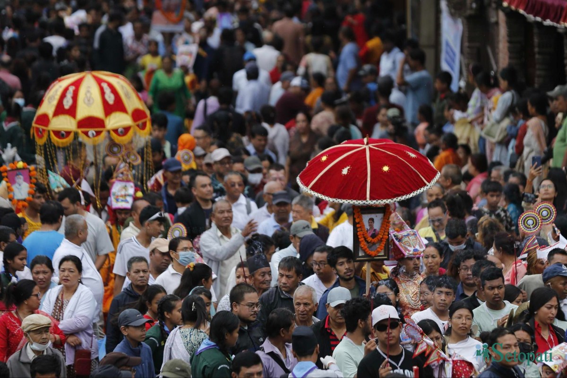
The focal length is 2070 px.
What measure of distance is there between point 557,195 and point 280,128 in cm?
874

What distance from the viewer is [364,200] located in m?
16.1

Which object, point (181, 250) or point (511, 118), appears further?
point (511, 118)

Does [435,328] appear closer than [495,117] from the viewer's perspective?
Yes

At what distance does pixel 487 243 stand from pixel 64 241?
3955 mm

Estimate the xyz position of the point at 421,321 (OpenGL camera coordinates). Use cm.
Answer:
(97, -94, -1466)

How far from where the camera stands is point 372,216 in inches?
652

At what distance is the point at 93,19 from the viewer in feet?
137

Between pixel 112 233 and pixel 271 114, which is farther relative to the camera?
pixel 271 114

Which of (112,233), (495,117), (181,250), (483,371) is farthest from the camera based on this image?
(495,117)

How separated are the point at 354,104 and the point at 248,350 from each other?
1859 centimetres

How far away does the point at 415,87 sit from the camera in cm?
3306

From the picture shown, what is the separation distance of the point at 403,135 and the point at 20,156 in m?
5.14

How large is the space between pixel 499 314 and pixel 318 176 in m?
1.84

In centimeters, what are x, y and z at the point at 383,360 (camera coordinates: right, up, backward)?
(66, -112, -1362)

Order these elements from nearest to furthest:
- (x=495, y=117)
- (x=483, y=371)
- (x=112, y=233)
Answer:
(x=483, y=371) → (x=112, y=233) → (x=495, y=117)

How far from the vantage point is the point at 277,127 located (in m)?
29.5

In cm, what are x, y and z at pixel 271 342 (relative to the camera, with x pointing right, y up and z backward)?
(-9, -109, -1476)

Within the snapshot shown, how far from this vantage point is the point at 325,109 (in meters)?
30.3

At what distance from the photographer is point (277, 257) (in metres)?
19.1

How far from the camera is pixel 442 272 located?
59.4ft

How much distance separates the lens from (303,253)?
62.1 feet

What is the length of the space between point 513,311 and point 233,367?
11.0ft
